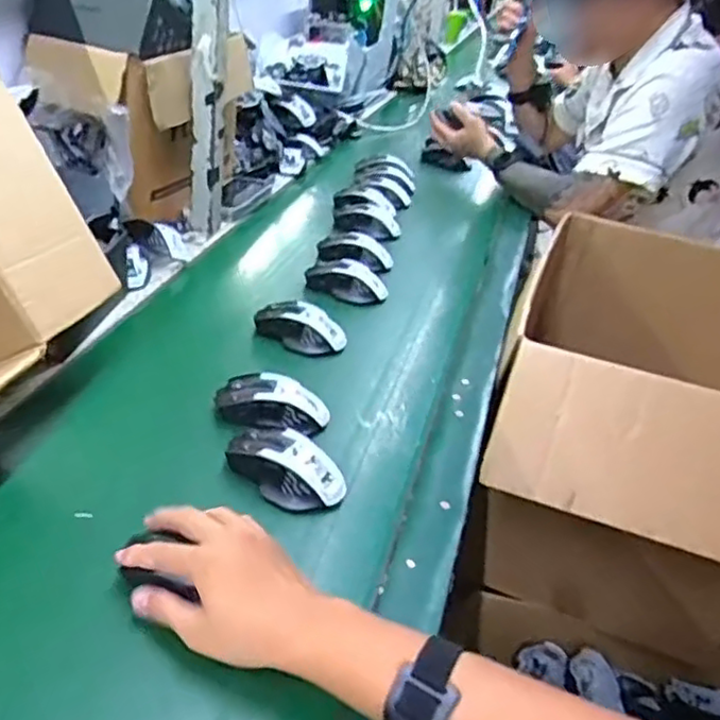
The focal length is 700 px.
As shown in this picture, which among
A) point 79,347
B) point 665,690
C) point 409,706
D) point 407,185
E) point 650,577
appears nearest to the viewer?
point 409,706

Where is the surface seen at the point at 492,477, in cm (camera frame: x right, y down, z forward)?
(14.3, 13.1, 78.6)

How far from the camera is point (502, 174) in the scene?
4.775ft

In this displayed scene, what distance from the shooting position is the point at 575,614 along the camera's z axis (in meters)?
0.983

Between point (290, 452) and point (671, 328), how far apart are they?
100.8 centimetres

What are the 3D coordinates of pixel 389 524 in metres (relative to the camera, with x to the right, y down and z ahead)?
(0.025, 0.147, 0.624)

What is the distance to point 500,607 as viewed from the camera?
39.67 inches

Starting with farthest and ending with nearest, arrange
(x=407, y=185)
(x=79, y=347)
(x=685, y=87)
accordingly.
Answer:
(x=407, y=185) → (x=685, y=87) → (x=79, y=347)

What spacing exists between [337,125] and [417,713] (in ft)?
4.858

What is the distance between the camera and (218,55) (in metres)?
0.973

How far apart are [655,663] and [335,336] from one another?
0.640 metres

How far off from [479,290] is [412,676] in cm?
71.6

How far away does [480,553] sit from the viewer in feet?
3.259

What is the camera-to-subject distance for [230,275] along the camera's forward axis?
46.62 inches

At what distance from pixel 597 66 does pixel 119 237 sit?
1.143 m

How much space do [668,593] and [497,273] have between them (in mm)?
483

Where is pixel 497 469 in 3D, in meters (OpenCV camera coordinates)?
(0.149, 0.122, 0.786)

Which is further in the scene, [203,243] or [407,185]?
[407,185]

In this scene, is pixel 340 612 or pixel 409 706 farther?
pixel 340 612

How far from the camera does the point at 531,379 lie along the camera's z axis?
813 mm

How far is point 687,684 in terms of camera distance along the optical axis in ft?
3.315

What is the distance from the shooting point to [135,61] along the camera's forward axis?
3.025ft

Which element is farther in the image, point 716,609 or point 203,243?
point 203,243
